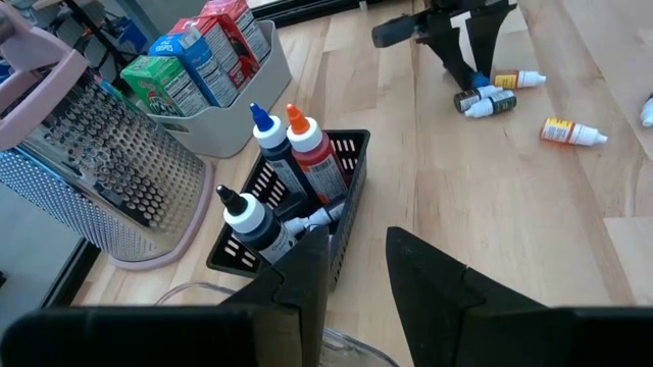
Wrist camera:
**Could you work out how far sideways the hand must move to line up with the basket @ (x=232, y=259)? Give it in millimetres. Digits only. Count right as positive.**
-97

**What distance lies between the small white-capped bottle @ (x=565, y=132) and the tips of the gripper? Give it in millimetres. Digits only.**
277

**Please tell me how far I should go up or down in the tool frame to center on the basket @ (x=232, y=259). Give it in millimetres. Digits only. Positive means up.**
-106

